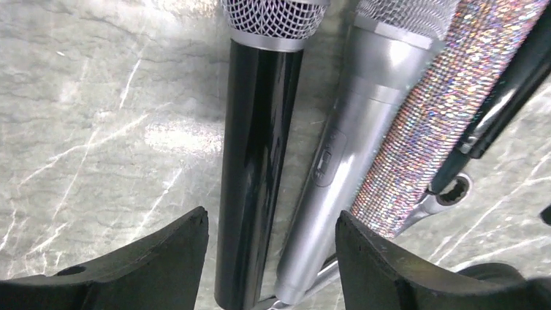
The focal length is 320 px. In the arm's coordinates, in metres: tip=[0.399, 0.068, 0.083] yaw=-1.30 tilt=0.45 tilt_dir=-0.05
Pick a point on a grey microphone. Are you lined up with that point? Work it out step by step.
Grey microphone: pixel (400, 27)
Where the gripper would land: (265, 182)
Error right in the image ≈ 0.061 m
Error up in the image ≈ 0.081 m
Image right, in the arm's axes = (cos(yaw), sin(yaw)) = (cos(-1.30), sin(-1.30)) = (0.267, -0.964)
Image up, in the arm's axes = (-sin(yaw), cos(yaw)) = (0.964, 0.267)
Move = error right * image right + error up * image up = 0.061 * (0.267, -0.964) + 0.081 * (0.964, 0.267) = (0.094, -0.037) m
Target = tip + move = (0.399, 0.068) + (0.094, -0.037) = (0.493, 0.031) m
Distance to move = sqrt(0.094^2 + (-0.037)^2) = 0.101 m
Lined up (within 0.02 m)? 0.101 >= 0.02, so no
